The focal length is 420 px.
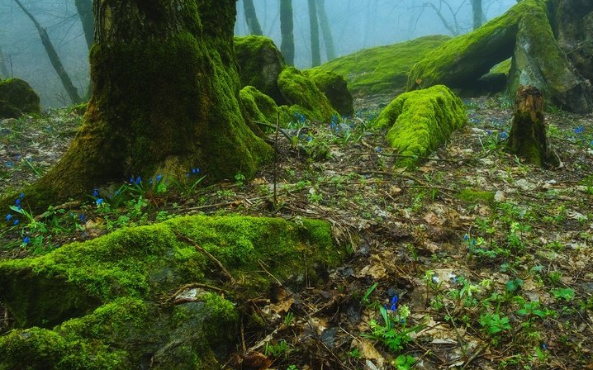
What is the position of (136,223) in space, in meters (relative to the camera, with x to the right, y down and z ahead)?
(-1.11, 0.26, 3.26)

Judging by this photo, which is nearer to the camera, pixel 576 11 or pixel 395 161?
pixel 395 161

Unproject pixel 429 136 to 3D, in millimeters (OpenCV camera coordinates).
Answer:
(1769, -648, 5358)

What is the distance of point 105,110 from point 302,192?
1.83 meters

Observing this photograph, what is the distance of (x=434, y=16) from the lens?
70053 mm

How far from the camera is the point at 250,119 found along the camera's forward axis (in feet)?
16.1

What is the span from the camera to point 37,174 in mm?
5794

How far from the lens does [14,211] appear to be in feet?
11.9

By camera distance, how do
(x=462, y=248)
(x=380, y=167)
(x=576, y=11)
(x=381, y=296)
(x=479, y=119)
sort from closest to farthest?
(x=381, y=296), (x=462, y=248), (x=380, y=167), (x=479, y=119), (x=576, y=11)

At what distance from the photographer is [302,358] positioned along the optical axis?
223 cm

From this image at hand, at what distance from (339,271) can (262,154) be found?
2.00 meters

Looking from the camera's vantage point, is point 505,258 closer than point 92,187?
Yes

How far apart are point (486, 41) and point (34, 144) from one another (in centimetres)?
1007

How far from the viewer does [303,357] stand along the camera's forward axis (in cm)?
223

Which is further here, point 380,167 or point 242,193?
point 380,167

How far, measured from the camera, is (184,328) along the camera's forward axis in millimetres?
2140

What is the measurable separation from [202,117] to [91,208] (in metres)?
1.15

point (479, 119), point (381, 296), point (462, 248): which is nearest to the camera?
point (381, 296)

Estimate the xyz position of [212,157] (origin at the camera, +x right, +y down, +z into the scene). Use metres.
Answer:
(-0.73, -0.27, 4.02)

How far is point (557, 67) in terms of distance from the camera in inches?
342

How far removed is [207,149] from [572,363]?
3.22 metres

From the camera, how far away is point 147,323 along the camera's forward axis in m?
2.12

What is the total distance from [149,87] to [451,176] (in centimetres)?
327
